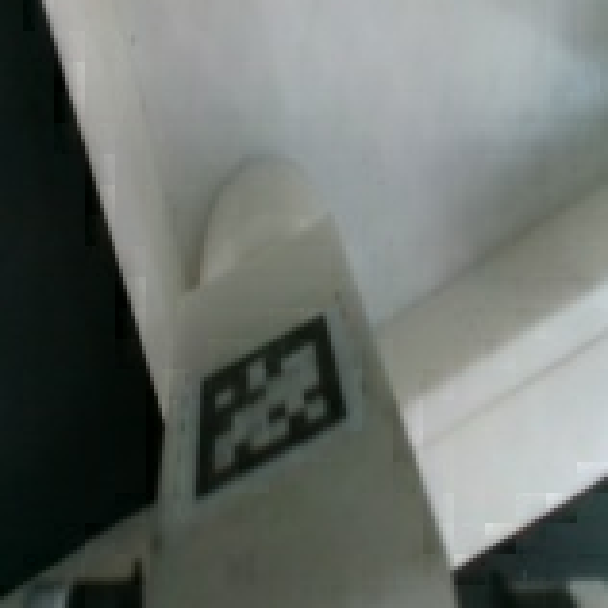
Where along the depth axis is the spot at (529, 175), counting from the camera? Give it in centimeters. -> ~15.4cm.
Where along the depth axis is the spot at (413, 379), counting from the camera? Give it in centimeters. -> ~14.0cm.
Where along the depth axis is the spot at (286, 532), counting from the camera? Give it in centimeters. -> ~6.8cm.
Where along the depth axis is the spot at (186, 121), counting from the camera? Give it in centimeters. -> ~14.0cm.
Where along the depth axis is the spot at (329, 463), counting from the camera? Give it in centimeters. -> ~7.3cm.
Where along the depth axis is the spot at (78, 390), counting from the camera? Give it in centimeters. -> ~15.5cm.
